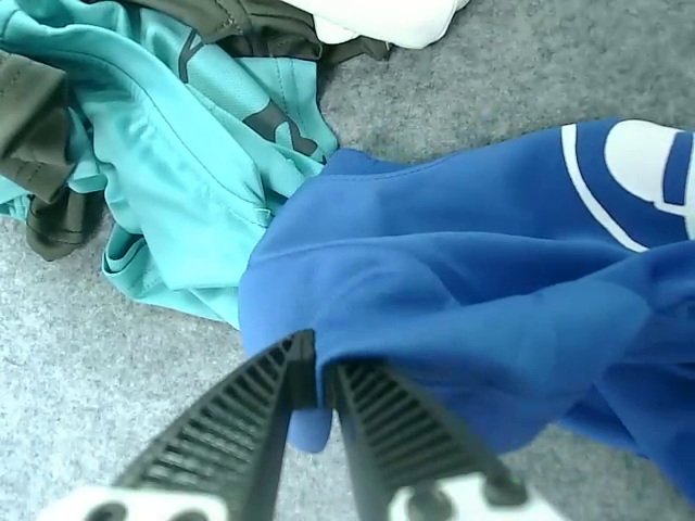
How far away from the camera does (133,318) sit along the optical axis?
26.6 centimetres

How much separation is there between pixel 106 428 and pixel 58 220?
0.375 feet

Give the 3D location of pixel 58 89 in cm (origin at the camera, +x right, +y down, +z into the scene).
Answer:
(-11.0, -6.6, 18.9)

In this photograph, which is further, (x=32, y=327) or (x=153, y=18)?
(x=32, y=327)

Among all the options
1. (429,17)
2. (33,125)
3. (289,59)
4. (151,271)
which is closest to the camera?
(33,125)

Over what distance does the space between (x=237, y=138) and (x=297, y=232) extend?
5.6 centimetres

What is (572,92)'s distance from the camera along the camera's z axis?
223mm

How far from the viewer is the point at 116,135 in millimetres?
212

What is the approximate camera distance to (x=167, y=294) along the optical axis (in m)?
0.248

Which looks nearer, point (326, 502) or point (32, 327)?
point (326, 502)

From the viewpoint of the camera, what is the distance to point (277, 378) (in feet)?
0.365

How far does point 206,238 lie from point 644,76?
0.681 feet

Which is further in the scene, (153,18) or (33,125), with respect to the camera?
(153,18)

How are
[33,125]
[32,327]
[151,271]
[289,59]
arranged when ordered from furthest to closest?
[32,327] > [151,271] > [289,59] > [33,125]

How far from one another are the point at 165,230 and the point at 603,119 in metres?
0.200

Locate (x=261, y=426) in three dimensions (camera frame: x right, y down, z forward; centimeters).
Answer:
(-1.6, 3.2, 9.5)

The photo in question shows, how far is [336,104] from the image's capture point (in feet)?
0.803

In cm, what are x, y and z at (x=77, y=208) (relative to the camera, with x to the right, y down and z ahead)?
(-13.9, -2.7, 25.5)

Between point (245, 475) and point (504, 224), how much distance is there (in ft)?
0.454

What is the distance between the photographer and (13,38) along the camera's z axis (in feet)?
0.617

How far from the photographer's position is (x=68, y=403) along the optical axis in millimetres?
272

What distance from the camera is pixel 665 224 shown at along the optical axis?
191 millimetres

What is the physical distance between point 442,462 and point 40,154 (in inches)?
7.92
